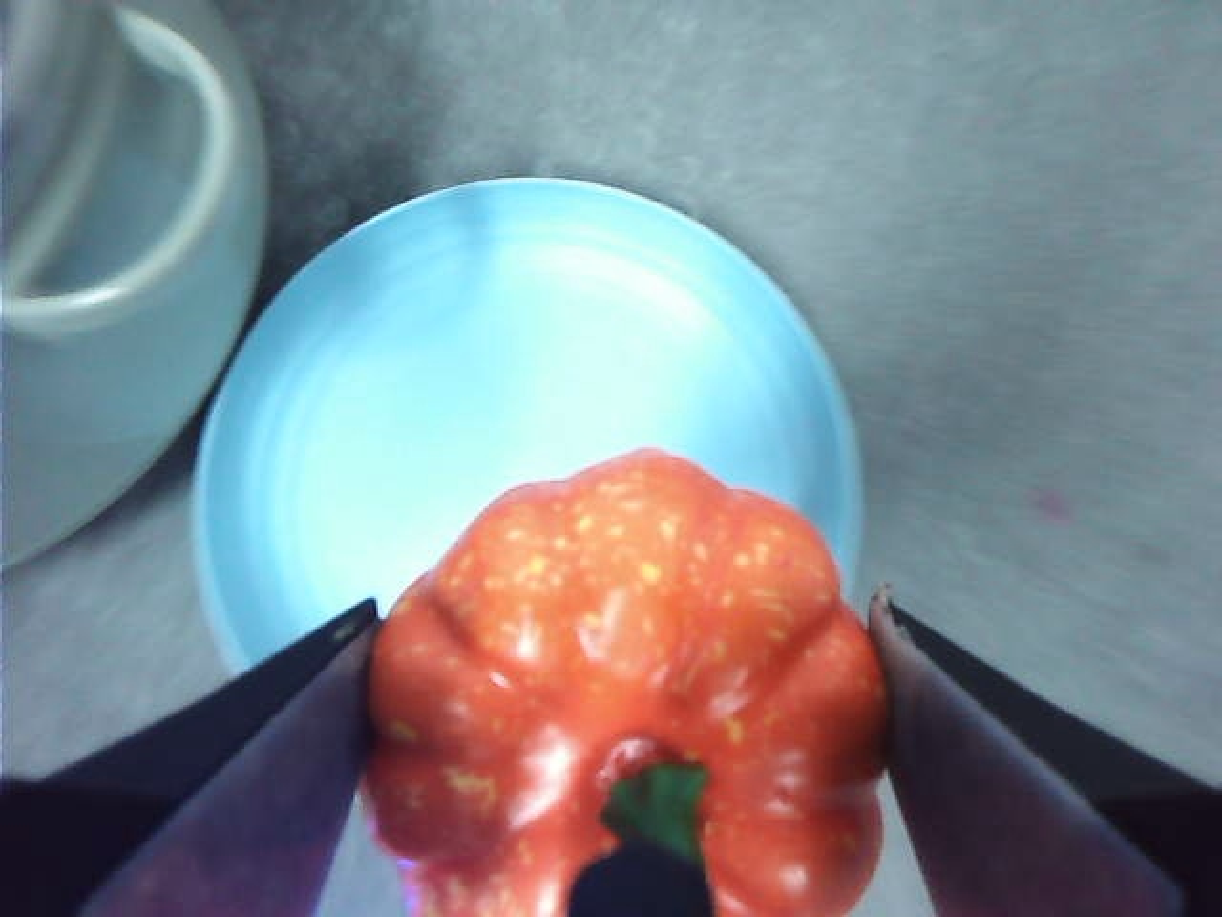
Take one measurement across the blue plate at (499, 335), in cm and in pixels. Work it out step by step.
True size ~ 19.6 cm
Opposite edges: (204, 445), (826, 363)
Size in pixels = sqrt((826 - 204)**2 + (445 - 363)**2) = 627 px
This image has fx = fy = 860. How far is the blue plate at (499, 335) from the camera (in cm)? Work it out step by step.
Depth = focal length * true size / size in pixels = 860 * 19.6 / 627 = 26.9 cm
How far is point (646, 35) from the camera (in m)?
0.319
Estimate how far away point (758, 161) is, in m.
0.311
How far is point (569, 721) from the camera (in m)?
0.109
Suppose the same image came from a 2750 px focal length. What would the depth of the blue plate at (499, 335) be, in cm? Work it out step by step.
Depth = focal length * true size / size in pixels = 2750 * 19.6 / 627 = 86.0 cm
